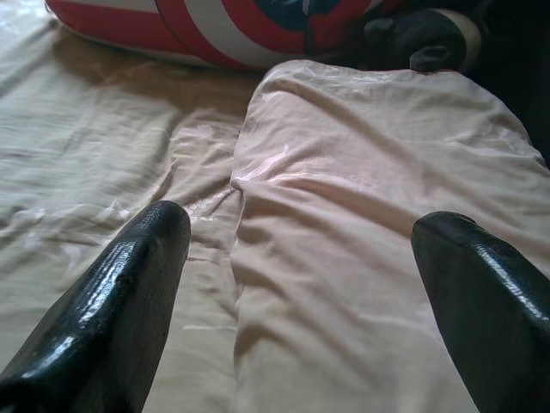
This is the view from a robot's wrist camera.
Prompt: What's the additional depth of the spot at <308, 116> compared with the spot at <240, 394>? Tell me briefly.
Response: 192 millimeters farther.

Prompt: The spot at <210, 297> and the spot at <326, 113>: which one is nearer to the camera? Tell me briefly.
Response: Closer: the spot at <210, 297>

Prompt: Determine whether the spot at <491, 175> is positioned at a distance of less than 200 millimeters from the camera. Return a boolean.
Response: False

Prompt: Does the spot at <480, 319> lie beyond 100 millimeters of the camera? Return a boolean.
Response: False

Prompt: how far is it the spot at <240, 394> to the spot at <480, 319>
Tell me briefly.
Response: I get 226 millimeters.

Prompt: From this vantage point, how far off is the spot at <504, 305>? Tell me briefly.
Response: Looks like 65 millimeters.

Prompt: Next, the distance between the spot at <491, 175> and the spot at <308, 116>. Tell me briefly.
Response: I get 221 millimeters.

